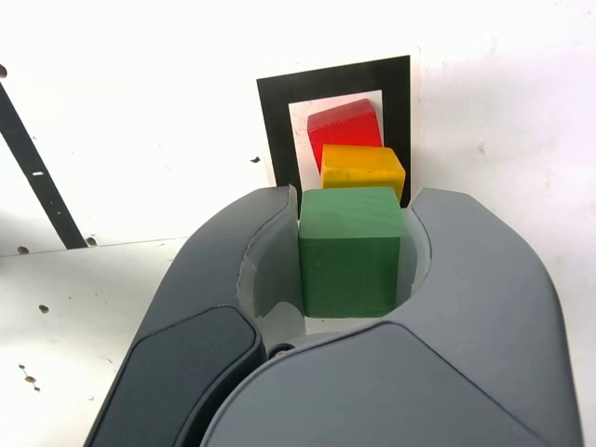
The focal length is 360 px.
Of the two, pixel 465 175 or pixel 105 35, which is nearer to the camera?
pixel 105 35

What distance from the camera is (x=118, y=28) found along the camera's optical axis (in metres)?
0.223

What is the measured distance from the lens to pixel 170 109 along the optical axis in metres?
0.246

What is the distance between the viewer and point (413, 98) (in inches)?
9.25

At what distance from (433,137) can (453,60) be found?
49mm

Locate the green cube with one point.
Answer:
(351,250)

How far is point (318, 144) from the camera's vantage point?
0.213 meters

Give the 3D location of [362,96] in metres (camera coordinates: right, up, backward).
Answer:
(0.044, 0.083, -0.236)

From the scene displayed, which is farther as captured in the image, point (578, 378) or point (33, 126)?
point (578, 378)

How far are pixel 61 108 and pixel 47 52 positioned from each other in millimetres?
35

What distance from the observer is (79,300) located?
0.337 meters

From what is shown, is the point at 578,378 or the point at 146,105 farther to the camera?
the point at 578,378

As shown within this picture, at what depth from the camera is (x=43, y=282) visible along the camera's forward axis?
32.8 centimetres

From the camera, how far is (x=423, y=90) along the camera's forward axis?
0.763 ft

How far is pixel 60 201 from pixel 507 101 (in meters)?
0.334

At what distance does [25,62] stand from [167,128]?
0.318ft

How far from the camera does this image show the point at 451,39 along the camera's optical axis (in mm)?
217

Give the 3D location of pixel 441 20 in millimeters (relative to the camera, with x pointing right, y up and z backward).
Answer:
(87, 120, -213)
